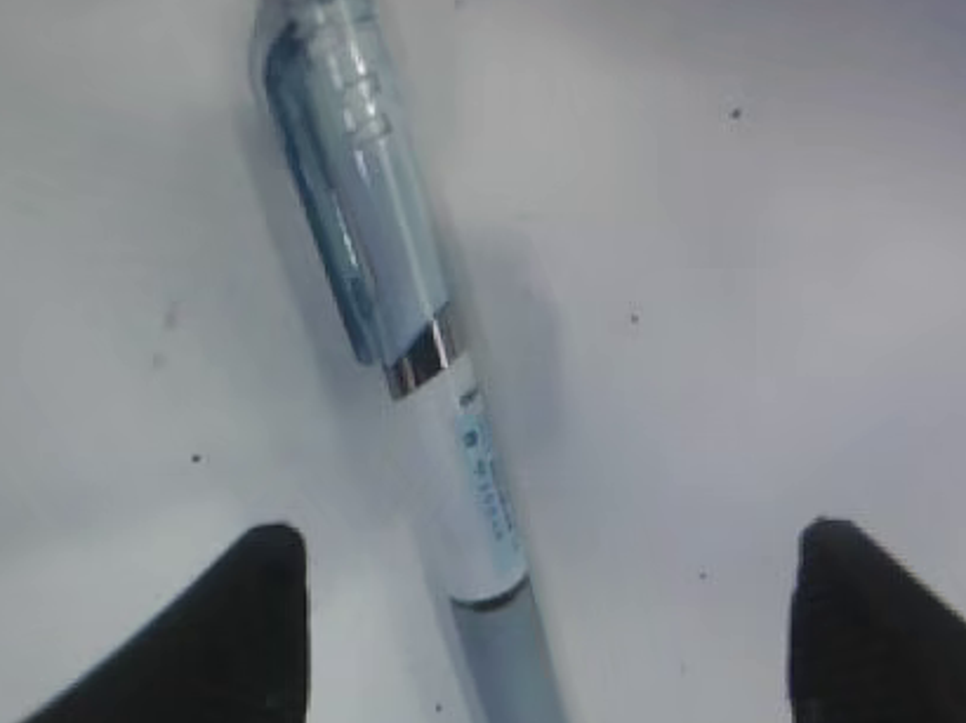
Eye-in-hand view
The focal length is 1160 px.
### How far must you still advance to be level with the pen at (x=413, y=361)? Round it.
0.03 metres

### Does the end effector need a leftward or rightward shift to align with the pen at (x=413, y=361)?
Left

